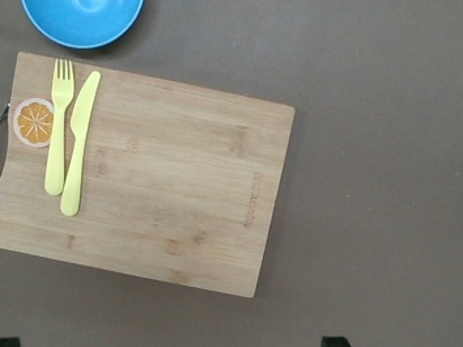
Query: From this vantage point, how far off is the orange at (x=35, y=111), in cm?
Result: It's roughly 58.8 cm from the lens.
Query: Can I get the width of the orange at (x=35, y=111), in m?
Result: It measures about 0.046 m.
